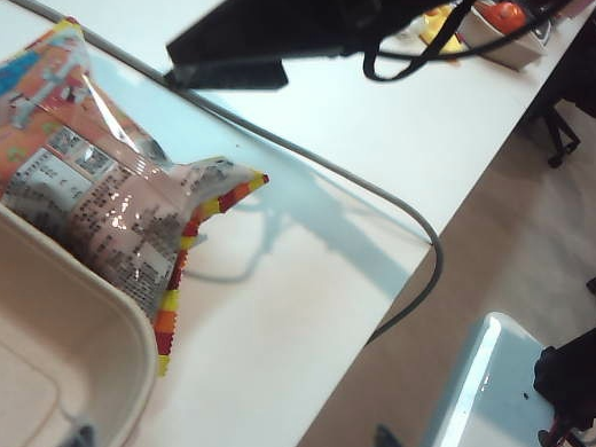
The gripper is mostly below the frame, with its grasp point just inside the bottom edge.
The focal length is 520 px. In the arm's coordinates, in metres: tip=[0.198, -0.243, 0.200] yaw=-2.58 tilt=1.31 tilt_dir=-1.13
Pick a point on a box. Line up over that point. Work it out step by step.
Box: pixel (10, 361)
Going straight down, the gripper lands: below the image
Error right in the image ≈ -0.056 m
Error up in the image ≈ 0.091 m
Image right, in the arm's axes = (cos(yaw), sin(yaw)) = (cos(-2.58), sin(-2.58)) = (-0.846, -0.533)
Image up, in the arm's axes = (-sin(yaw), cos(yaw)) = (0.533, -0.846)
Move = error right × image right + error up × image up = -0.056 × (-0.846, -0.533) + 0.091 × (0.533, -0.846) = (0.096, -0.047) m
New position = tip + move = (0.198, -0.243) + (0.096, -0.047) = (0.294, -0.290) m
Distance to move = √(0.096² + (-0.047)²) = 0.107 m
Lined up before the move (within 0.02 m)? 0.107 ≥ 0.02, so no
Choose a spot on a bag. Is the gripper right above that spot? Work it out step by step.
Bag: pixel (79, 179)
Going straight down, the gripper lands: below the image
Error right in the image ≈ -0.053 m
Error up in the image ≈ 0.148 m
Image right, in the arm's axes = (cos(yaw), sin(yaw)) = (cos(-2.58), sin(-2.58)) = (-0.846, -0.533)
Image up, in the arm's axes = (-sin(yaw), cos(yaw)) = (0.533, -0.846)
Move = error right × image right + error up × image up = -0.053 × (-0.846, -0.533) + 0.148 × (0.533, -0.846) = (0.124, -0.097) m
New position = tip + move = (0.198, -0.243) + (0.124, -0.097) = (0.322, -0.340) m
Distance to move = √(0.124² + (-0.097)²) = 0.157 m
Lined up (within 0.02 m)? 0.157 ≥ 0.02, so no
